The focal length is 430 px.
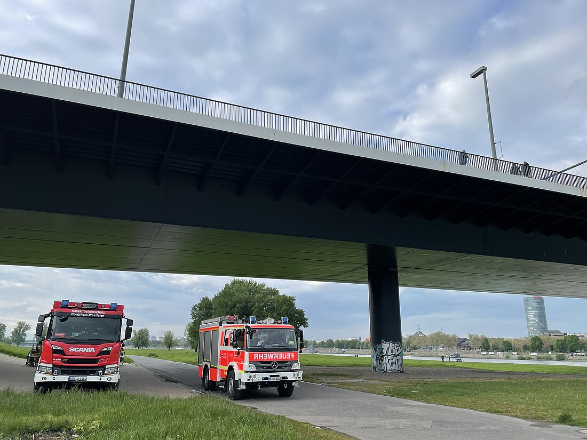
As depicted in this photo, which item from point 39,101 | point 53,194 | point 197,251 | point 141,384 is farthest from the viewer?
point 197,251

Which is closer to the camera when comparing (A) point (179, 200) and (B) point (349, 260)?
(A) point (179, 200)

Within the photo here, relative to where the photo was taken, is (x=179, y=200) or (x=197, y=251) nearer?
(x=179, y=200)

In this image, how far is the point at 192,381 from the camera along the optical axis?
73.6 feet

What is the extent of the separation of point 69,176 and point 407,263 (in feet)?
66.4

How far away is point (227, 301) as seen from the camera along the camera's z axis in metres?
65.8

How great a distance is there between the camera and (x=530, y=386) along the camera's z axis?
18.7 metres

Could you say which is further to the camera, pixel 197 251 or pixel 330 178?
pixel 197 251

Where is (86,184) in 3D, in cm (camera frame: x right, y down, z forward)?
(-835, -144, 1736)

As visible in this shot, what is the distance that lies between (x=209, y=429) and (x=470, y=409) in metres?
9.12

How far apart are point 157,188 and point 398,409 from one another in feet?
41.8

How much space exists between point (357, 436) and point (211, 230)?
12.7 m

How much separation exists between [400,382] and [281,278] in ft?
58.8

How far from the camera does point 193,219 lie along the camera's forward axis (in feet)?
61.8

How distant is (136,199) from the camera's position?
18.0 meters

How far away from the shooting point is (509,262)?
27.6 meters

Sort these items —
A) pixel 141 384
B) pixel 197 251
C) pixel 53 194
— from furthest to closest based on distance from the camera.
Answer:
pixel 197 251
pixel 141 384
pixel 53 194

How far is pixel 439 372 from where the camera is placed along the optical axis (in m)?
29.7

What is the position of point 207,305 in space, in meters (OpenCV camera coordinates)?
(-14.89, 14.75, 74.25)

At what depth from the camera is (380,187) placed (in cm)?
1998

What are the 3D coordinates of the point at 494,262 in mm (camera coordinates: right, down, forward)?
(12766, 2679, 27312)

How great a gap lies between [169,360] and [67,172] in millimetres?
43251

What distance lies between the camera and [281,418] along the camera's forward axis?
10.2 metres
